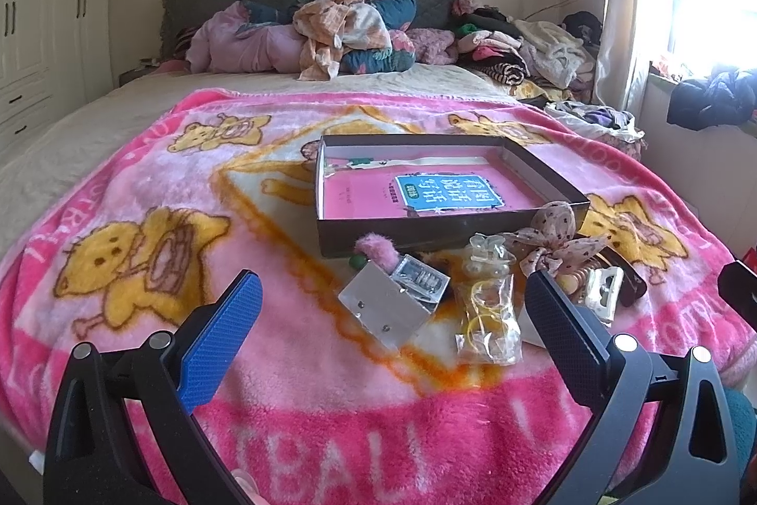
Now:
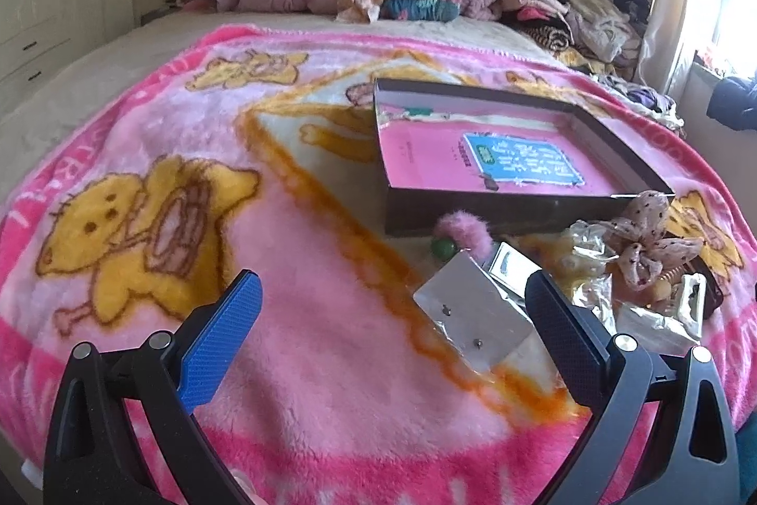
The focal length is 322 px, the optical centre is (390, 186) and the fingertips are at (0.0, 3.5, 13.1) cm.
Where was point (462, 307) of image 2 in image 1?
[373, 302]
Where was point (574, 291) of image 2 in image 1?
[474, 290]
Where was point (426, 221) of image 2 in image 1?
[350, 244]
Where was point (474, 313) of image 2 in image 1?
[382, 306]
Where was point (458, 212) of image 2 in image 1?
[369, 234]
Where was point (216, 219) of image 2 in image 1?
[198, 251]
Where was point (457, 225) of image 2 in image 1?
[366, 243]
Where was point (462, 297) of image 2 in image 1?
[374, 295]
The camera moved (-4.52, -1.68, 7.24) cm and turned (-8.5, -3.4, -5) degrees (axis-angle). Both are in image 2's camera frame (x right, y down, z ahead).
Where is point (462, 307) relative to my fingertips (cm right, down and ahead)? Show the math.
In image 1: (373, 302)
Lens distortion: too large to triangulate
Depth ~ 16.7 cm
Right of the camera ~ 4.0 cm
Down from the camera ~ 6.8 cm
From the fingertips = (right, down, depth) - fingertips = (4.0, 6.8, 16.7) - (0.0, 3.5, 13.1) = (4.0, 3.3, 3.6) cm
Between the fingers? no
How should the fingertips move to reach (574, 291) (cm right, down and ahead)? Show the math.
In image 1: (474, 290)
Lens distortion: too large to triangulate
Depth ~ 18.3 cm
Right of the camera ~ 12.4 cm
Down from the camera ~ 7.1 cm
From the fingertips = (right, down, depth) - fingertips = (12.4, 7.1, 18.3) - (0.0, 3.5, 13.1) = (12.4, 3.6, 5.2) cm
Between the fingers? no
